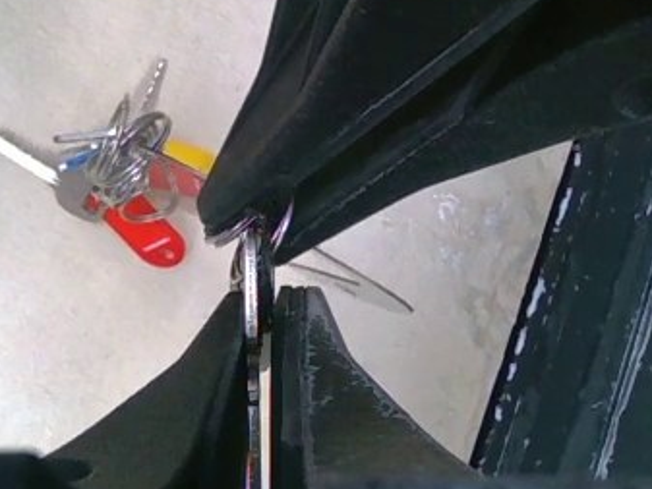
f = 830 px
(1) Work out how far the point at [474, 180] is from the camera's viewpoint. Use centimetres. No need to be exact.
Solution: 38 centimetres from the camera.
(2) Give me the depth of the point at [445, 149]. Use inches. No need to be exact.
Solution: 4 inches, roughly.
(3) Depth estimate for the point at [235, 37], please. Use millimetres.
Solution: The point at [235, 37] sits about 342 millimetres away.
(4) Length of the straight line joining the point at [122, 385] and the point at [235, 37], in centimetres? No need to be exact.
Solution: Straight line: 15 centimetres.
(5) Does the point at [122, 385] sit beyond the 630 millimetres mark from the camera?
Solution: No.
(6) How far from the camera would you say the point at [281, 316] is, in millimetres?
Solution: I'd say 130 millimetres.
